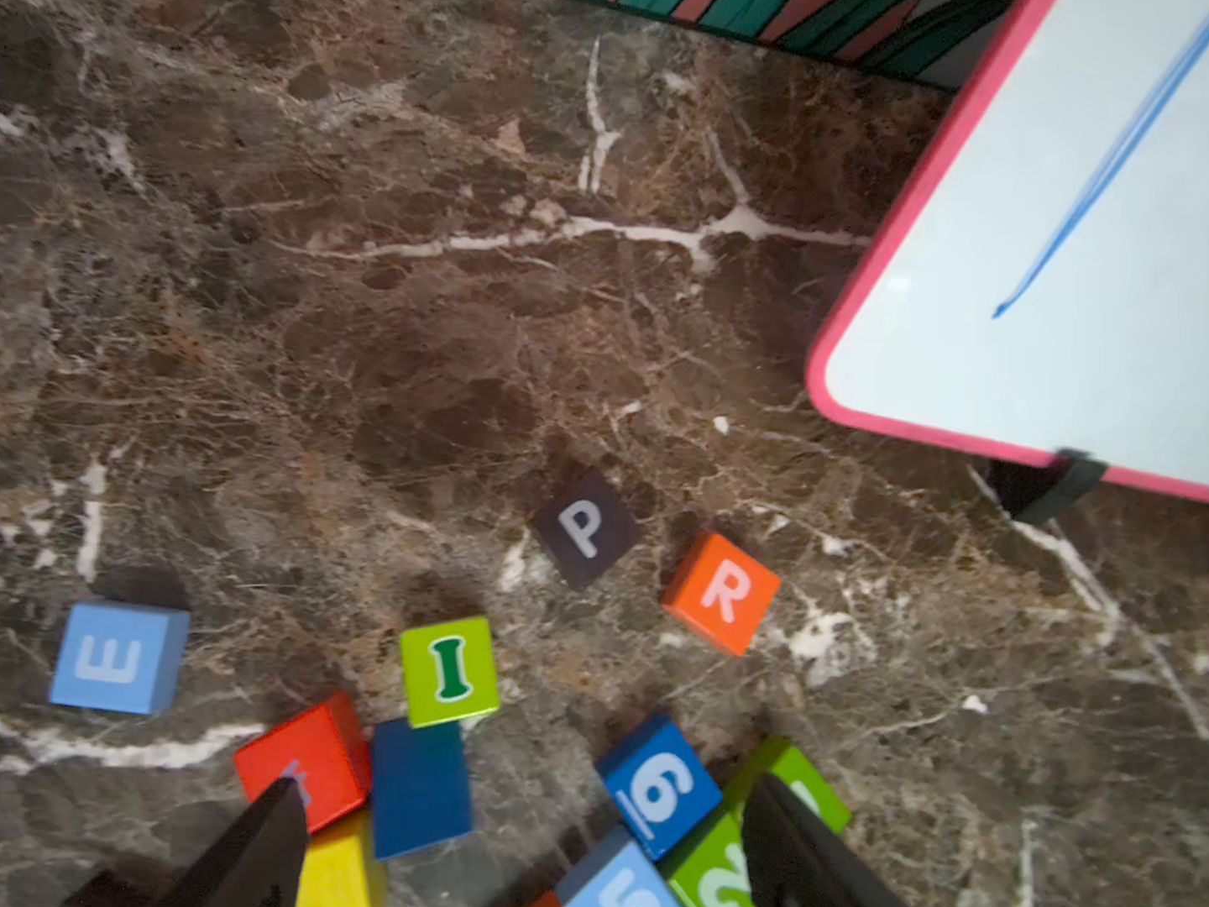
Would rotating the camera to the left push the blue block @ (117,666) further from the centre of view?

no

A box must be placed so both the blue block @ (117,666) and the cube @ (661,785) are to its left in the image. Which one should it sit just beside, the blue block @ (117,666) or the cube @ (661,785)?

the cube

